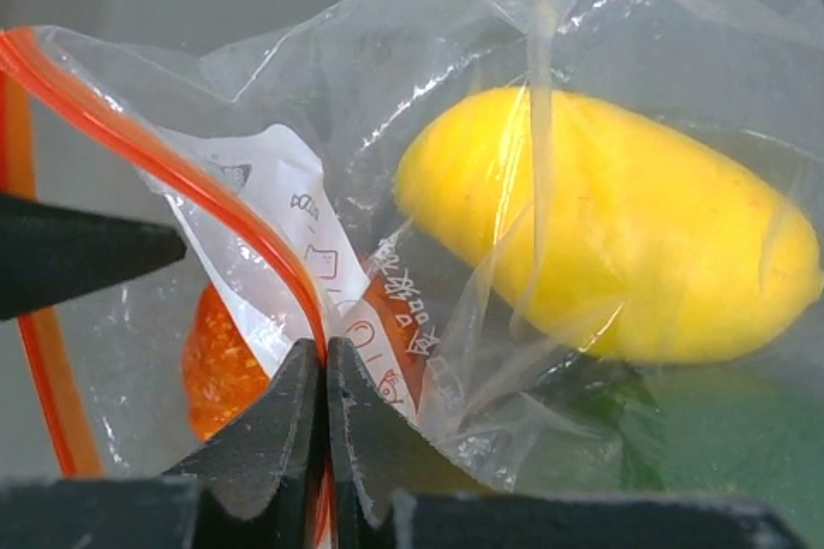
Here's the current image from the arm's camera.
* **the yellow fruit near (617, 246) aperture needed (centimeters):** 6
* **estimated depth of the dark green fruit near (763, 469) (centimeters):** 19
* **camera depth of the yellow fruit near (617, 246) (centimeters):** 17
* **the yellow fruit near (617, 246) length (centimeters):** 11
